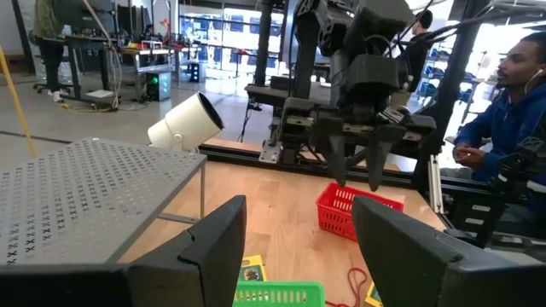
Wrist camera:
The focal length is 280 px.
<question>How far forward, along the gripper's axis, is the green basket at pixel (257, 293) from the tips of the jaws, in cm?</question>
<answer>About 13.7 centimeters along the axis.</answer>
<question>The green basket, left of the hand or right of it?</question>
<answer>Easy: left.</answer>
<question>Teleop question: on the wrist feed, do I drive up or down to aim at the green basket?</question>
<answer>That's a move down.</answer>
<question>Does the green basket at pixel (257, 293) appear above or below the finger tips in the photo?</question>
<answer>In the photo, the green basket at pixel (257, 293) is below the finger tips.</answer>
